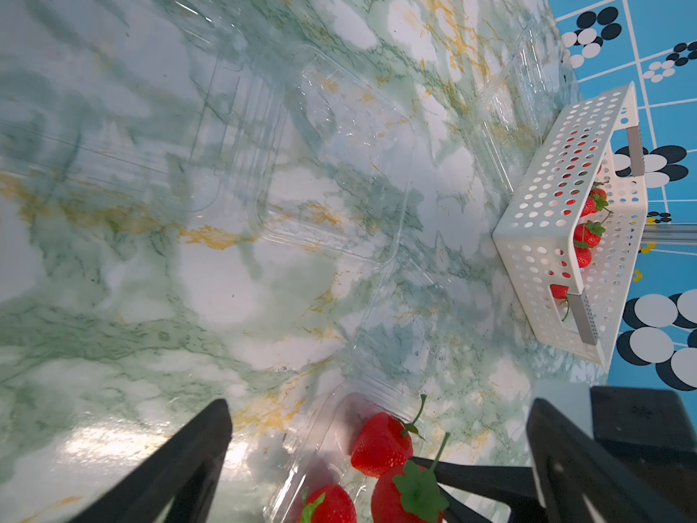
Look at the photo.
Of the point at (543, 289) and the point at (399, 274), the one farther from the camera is the point at (543, 289).
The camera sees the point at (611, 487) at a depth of 6 centimeters.
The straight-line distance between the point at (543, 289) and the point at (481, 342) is 9 centimeters.
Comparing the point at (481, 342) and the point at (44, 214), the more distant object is the point at (481, 342).
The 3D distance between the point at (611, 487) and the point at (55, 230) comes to 20 centimeters.
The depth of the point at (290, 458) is 21 centimeters.
